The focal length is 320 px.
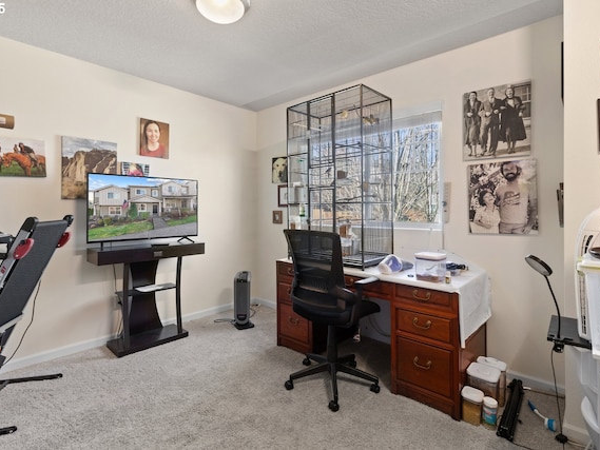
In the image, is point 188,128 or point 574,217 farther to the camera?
point 188,128

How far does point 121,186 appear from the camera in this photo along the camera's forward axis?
2901 mm

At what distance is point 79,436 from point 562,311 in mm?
3124

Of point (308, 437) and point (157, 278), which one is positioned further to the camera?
point (157, 278)

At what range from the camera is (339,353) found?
2874 mm

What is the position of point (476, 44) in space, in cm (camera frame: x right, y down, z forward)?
(142, -145, 259)

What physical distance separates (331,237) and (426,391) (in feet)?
3.91

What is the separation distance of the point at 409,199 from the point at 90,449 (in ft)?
9.52

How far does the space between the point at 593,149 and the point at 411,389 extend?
5.88 feet

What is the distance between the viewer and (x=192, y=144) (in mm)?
3758

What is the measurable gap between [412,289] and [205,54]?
2588 millimetres

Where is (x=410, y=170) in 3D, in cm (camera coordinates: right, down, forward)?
(102, -51, 297)

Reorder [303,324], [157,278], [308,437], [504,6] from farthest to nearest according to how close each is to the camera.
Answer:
[157,278], [303,324], [504,6], [308,437]

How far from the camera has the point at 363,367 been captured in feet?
8.67

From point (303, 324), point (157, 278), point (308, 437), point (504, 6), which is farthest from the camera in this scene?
point (157, 278)

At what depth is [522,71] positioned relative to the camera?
240cm

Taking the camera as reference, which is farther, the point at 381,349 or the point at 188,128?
the point at 188,128

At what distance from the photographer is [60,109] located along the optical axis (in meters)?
2.79

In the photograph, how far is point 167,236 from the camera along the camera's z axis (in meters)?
3.24

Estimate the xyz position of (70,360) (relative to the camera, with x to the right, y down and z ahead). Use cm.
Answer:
(-199, 118, 272)

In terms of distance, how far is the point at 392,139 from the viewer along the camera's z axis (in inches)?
121

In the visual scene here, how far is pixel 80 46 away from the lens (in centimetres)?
264

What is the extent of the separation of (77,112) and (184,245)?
1.55 meters
